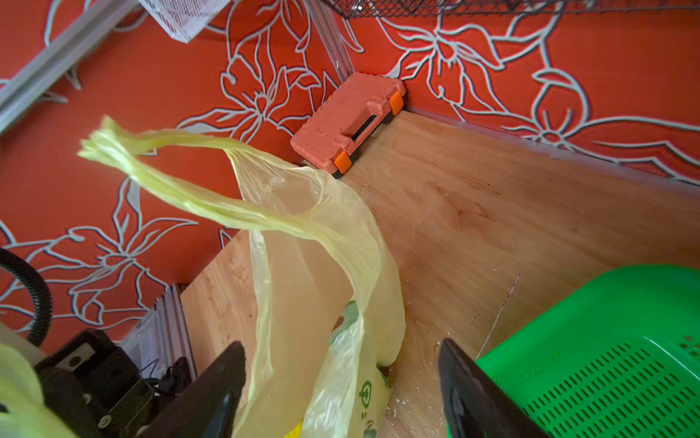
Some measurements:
I'm aiming for the green basket @ <599, 370>: left or right from here? Tell me briefly.
Answer: My answer: right.
How much up or down, in tool terms, separates the jaws' aim from the green basket @ <599, 370>? Roughly is fine. Tell me briefly.
Answer: The green basket @ <599, 370> is 170 mm down.
Depth reading at the green basket @ <599, 370>? Roughly is fine. Tell me briefly.
Answer: It's 263 mm away.
